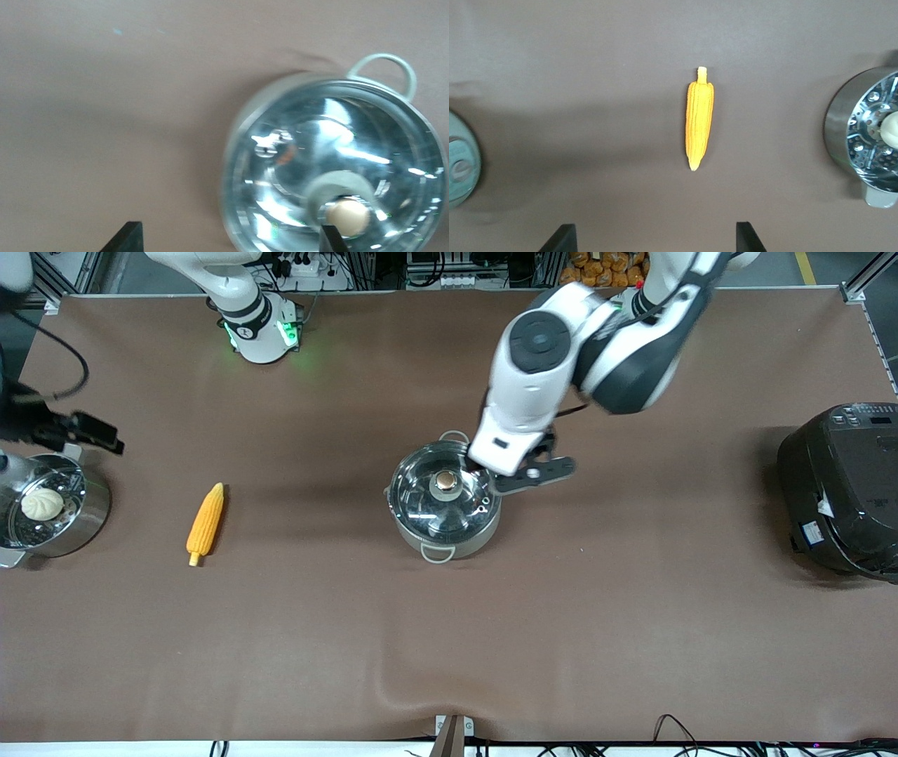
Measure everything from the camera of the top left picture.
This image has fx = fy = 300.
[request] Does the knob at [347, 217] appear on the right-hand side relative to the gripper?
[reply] Yes.
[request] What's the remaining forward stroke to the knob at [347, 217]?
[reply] About 0.10 m.
